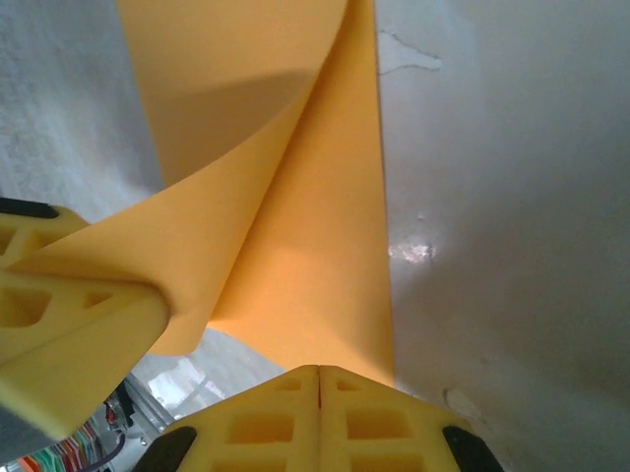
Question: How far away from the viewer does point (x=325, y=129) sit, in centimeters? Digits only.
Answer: 8.3

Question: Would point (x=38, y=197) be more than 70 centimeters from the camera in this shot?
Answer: No.

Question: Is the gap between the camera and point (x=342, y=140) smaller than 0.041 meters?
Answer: No.

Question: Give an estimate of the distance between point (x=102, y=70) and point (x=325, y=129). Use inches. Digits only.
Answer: 4.9

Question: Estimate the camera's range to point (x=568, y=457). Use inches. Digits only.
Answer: 2.7

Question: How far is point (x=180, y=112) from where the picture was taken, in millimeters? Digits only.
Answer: 124

